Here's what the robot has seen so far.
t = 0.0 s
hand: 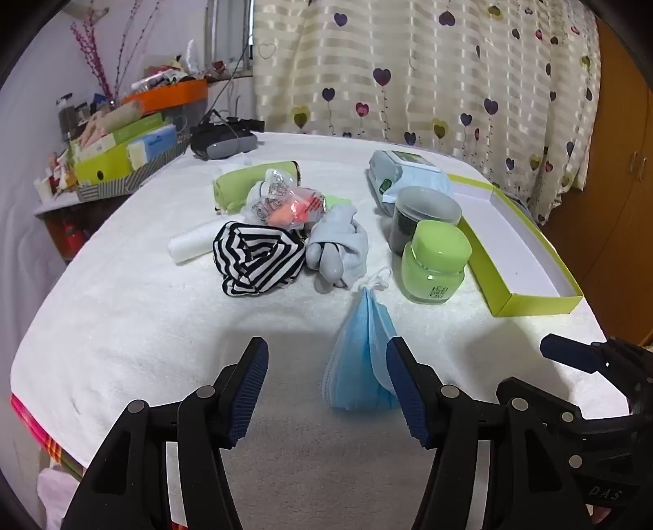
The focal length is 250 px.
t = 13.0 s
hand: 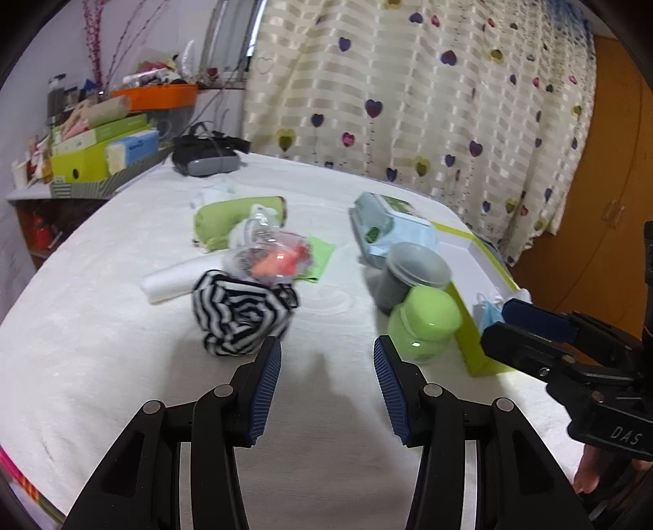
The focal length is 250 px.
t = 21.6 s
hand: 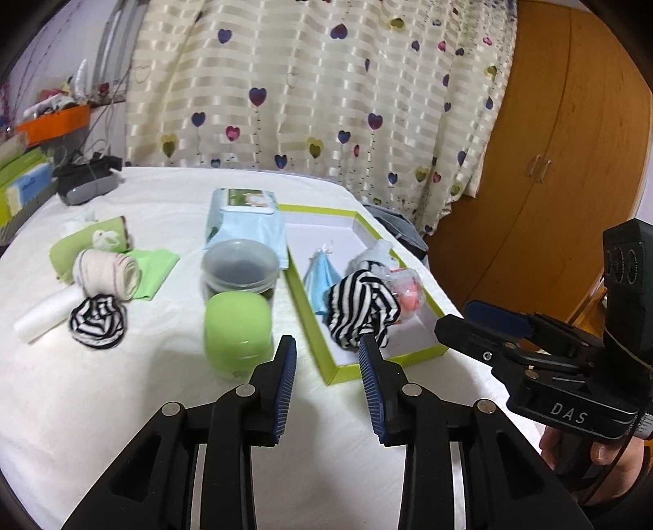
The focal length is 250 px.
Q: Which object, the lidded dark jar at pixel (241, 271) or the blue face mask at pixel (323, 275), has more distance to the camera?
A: the blue face mask
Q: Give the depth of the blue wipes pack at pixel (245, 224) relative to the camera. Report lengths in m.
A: approximately 0.255 m
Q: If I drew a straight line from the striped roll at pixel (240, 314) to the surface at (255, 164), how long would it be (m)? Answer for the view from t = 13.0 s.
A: approximately 0.472 m
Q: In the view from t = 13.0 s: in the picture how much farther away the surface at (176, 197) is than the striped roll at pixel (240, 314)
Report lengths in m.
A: approximately 0.171 m
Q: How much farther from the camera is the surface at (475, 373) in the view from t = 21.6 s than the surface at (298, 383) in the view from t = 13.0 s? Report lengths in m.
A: 0.071 m
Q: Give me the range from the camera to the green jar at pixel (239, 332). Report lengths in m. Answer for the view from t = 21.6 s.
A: approximately 0.154 m
